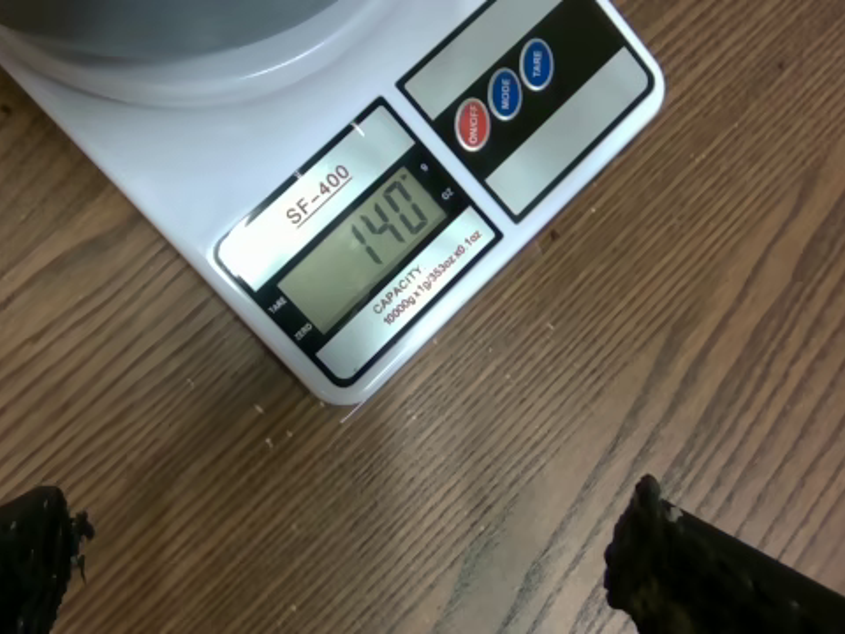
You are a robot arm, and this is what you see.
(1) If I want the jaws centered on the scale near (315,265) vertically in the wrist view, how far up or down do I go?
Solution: 14mm up
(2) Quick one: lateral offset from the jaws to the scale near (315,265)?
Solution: 11mm left
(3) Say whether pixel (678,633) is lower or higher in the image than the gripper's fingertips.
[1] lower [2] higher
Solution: [1] lower
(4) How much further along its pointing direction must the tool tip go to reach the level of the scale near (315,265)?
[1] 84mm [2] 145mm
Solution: [1] 84mm
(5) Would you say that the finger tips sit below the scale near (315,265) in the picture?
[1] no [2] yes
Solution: [2] yes
